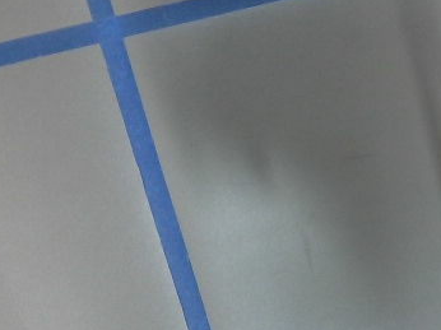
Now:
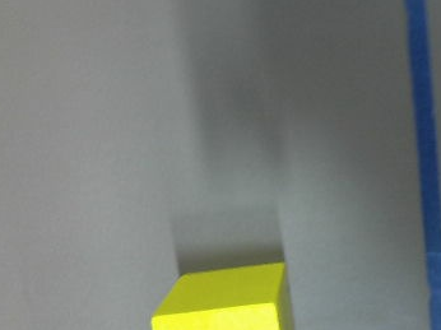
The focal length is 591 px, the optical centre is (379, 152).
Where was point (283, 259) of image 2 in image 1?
out of view
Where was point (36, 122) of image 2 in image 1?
out of view
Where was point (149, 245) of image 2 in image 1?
out of view
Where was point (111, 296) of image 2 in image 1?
out of view
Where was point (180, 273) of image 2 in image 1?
out of view
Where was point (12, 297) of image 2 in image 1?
out of view
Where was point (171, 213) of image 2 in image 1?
out of view
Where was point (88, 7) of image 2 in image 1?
out of view
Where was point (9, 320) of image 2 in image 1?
out of view
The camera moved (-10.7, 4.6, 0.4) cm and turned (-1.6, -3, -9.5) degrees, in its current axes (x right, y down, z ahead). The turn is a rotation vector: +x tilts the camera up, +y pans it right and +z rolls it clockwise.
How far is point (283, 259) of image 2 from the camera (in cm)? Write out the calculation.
Match in image 1: out of view, so can't triangulate
Depth by eye ≈ 28.6 cm
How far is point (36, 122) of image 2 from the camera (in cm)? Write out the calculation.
Match in image 1: out of view, so can't triangulate
Depth by eye ≈ 26.8 cm
